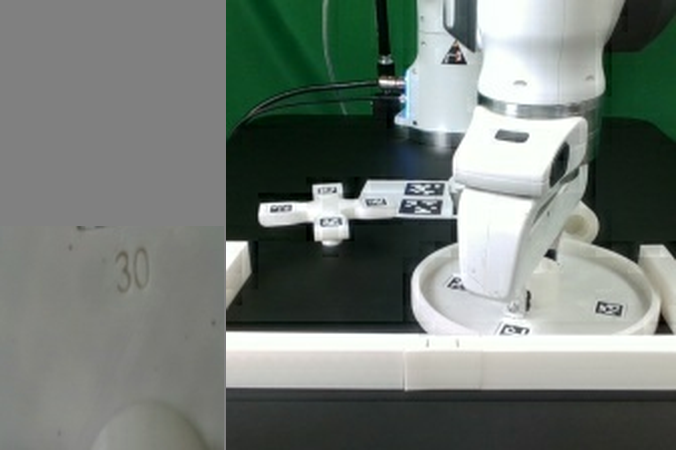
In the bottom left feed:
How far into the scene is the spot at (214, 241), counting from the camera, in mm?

75 millimeters

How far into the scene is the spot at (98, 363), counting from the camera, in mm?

79 millimeters

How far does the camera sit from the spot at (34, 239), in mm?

73 millimeters

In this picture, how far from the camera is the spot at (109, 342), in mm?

78 millimeters

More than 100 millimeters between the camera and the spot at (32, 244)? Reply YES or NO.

NO

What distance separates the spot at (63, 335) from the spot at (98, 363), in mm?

11 millimeters

